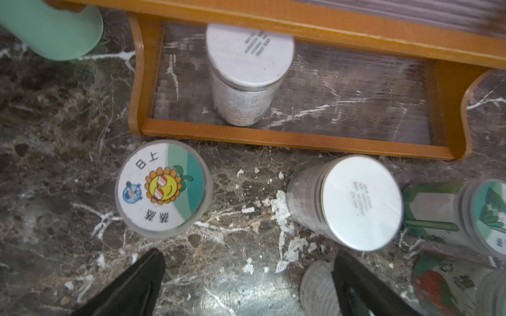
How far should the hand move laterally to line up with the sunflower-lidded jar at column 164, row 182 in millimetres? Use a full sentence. The lateral move that lines the hand up with the sunflower-lidded jar at column 164, row 182 is 76 mm to the left.
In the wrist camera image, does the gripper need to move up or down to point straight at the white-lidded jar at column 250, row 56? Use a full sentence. As shown by the wrist cam, the gripper reaches the white-lidded jar at column 250, row 56 in aim by moving up.
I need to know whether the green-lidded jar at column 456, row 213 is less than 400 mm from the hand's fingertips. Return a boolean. True
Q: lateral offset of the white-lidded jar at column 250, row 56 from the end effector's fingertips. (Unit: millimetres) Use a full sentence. Taken left-right from the claw, the white-lidded jar at column 250, row 56 is located 3 mm to the right.
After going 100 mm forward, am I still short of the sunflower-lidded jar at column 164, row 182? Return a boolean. False
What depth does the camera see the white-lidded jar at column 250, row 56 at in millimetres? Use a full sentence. The white-lidded jar at column 250, row 56 appears at a camera distance of 159 mm.
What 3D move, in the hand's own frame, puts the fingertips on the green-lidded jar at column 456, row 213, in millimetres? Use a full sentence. In the gripper's frame, the offset from the fingertips to the green-lidded jar at column 456, row 213 is 249 mm to the right, 63 mm down and 97 mm forward.
